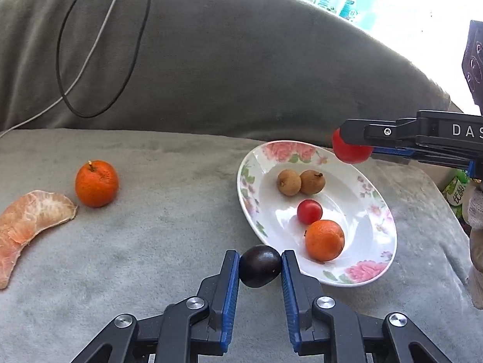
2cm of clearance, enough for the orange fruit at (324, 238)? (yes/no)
No
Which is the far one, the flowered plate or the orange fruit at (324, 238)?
The flowered plate
